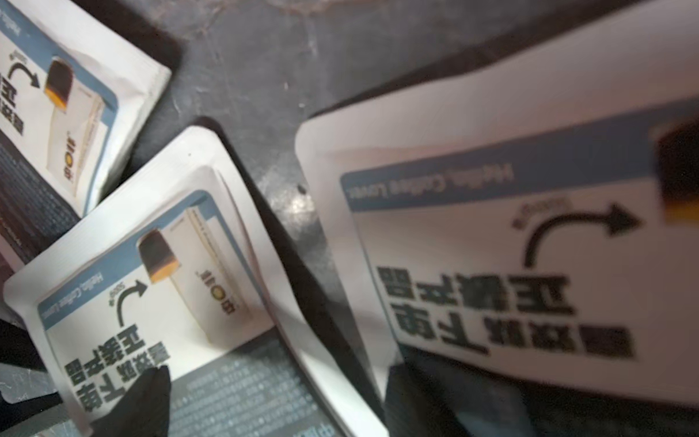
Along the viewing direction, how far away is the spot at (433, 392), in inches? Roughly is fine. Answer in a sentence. From the lens, the spot at (433, 392) is about 4 in away.
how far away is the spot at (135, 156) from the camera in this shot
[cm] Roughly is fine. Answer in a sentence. In camera coordinates, the spot at (135, 156) has a depth of 11 cm.
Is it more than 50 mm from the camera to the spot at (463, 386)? Yes.
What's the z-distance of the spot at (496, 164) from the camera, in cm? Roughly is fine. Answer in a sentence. The distance from the camera to the spot at (496, 164) is 7 cm.
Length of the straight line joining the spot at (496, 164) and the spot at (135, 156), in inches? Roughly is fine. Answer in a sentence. From the spot at (496, 164) to the spot at (135, 156) it is 4 in.
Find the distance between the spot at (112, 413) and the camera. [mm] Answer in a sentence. From where the picture was taken, the spot at (112, 413) is about 72 mm away.
